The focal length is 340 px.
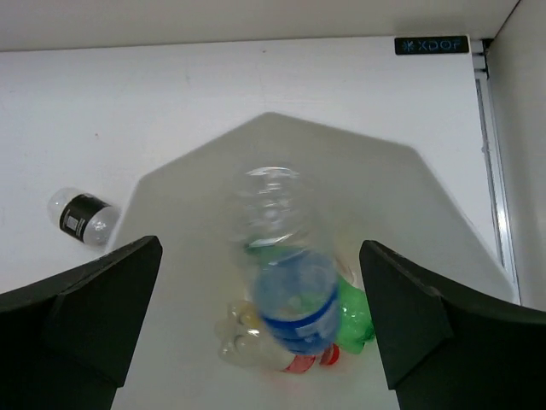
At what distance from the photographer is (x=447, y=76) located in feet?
1.656

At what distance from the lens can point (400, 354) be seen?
10.2 centimetres

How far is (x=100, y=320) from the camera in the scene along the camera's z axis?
98mm

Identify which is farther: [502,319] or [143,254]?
[143,254]

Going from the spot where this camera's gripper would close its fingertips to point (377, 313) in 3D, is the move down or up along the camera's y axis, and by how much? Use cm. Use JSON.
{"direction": "down", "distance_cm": 2.2}

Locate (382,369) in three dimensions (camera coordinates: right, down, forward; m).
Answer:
(0.137, 0.200, 0.416)

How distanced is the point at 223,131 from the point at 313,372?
1.206 ft

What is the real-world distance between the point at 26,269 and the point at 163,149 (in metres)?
0.275

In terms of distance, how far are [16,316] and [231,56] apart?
560 millimetres

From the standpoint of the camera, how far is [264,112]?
0.524m

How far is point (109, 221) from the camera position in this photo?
46.2 centimetres

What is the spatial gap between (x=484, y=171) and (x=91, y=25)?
0.645 m

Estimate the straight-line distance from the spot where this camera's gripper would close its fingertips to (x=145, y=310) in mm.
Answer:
53

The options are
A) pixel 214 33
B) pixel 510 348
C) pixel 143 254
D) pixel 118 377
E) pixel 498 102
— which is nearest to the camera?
pixel 510 348

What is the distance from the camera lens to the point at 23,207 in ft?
1.733

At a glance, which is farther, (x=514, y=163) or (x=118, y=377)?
(x=514, y=163)

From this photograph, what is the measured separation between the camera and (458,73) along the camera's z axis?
0.504 m

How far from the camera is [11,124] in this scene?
57.0 centimetres

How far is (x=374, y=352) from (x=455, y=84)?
407mm

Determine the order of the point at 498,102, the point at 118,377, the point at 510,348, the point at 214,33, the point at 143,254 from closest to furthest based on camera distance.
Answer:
the point at 510,348 < the point at 118,377 < the point at 143,254 < the point at 498,102 < the point at 214,33

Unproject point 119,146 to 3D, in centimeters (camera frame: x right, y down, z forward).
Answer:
(-24.9, -10.3, 53.6)

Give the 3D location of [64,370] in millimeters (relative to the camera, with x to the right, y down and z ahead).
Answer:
(-52, 40, 82)

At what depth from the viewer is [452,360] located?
74 mm

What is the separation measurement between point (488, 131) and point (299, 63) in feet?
0.997

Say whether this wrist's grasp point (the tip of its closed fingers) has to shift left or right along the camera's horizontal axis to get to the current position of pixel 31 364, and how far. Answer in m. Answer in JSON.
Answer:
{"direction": "left", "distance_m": 0.046}

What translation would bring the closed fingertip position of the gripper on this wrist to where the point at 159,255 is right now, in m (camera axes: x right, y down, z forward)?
(-0.046, 0.004, 0.002)

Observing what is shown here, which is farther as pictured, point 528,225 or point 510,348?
point 528,225
